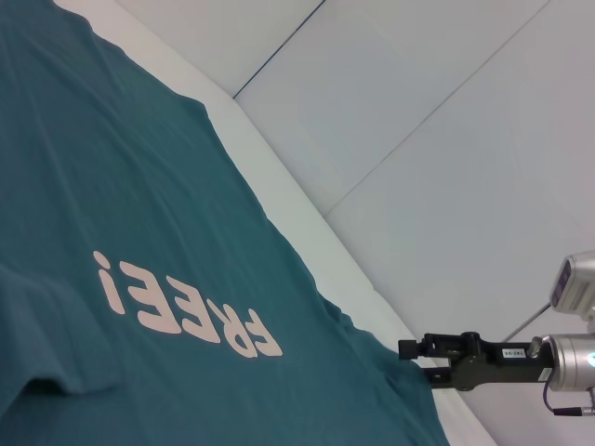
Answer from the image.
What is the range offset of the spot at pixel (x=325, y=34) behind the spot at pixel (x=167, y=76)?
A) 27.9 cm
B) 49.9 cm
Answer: A
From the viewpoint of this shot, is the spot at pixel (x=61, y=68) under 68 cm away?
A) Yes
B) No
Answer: A
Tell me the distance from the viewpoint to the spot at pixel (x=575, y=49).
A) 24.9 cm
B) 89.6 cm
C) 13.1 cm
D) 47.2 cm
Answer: B
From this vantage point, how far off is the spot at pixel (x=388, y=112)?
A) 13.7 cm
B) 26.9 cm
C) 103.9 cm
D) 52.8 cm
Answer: C
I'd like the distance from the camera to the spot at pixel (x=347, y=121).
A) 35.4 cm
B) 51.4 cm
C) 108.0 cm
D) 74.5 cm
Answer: C
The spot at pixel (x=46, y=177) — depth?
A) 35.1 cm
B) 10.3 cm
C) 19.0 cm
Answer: A
